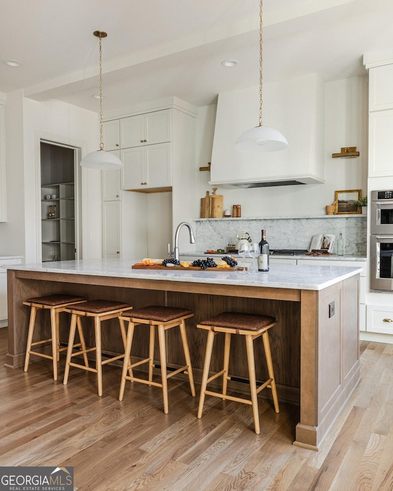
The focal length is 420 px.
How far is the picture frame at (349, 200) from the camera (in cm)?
483.2
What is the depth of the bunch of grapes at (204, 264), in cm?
295.3
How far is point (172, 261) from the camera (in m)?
3.100
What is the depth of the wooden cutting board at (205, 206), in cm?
574.6
